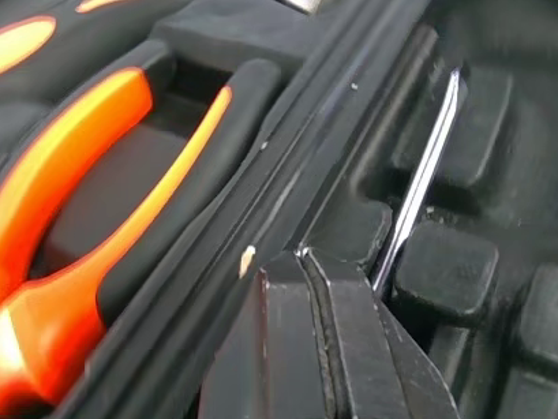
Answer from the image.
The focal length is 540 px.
**Let me know the depth of the spot at (550, 187). (in cm) Number only.**
12.1

**Let me know the depth of the spot at (48, 70). (in cm) Number only.**
12.9

**Quick one: depth of the spot at (358, 93) in cm? Number only.**
12.1

